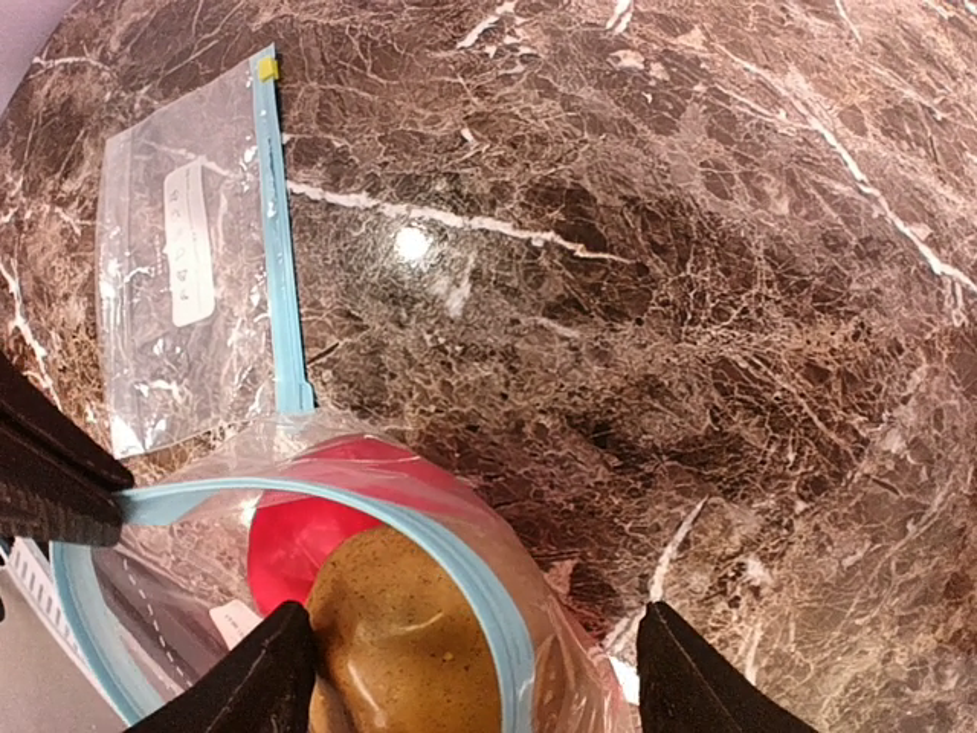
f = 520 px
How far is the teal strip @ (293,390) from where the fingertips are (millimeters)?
148 millimeters

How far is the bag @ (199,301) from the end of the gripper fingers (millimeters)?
210 millimeters

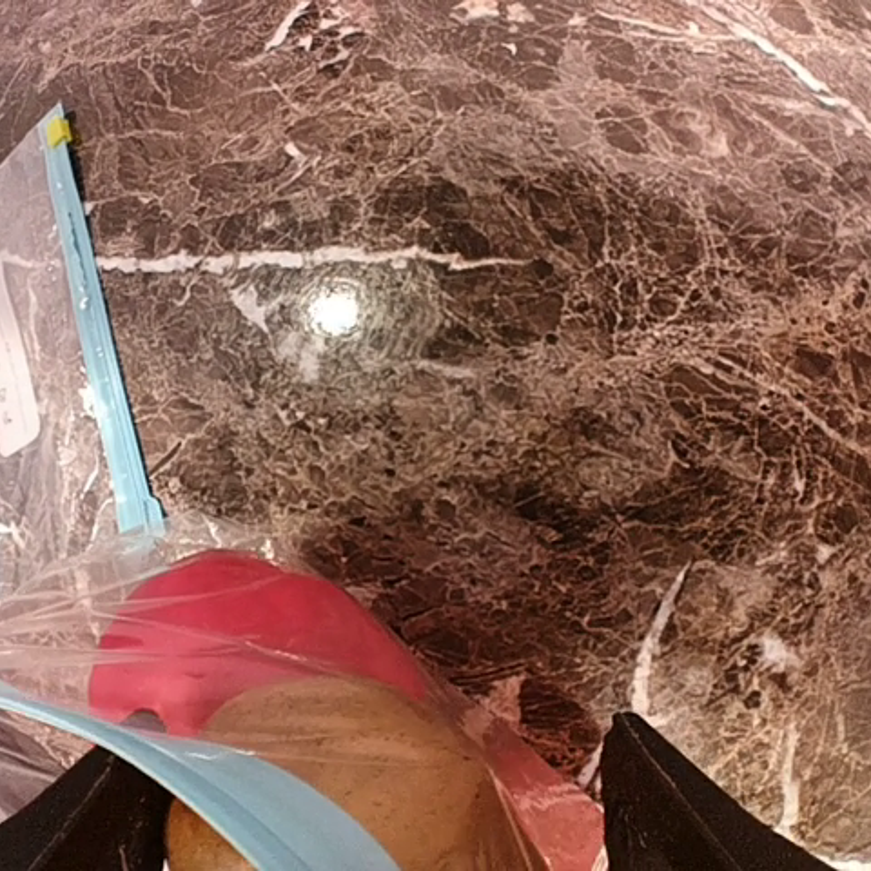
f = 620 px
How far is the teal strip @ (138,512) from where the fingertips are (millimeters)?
137 millimeters

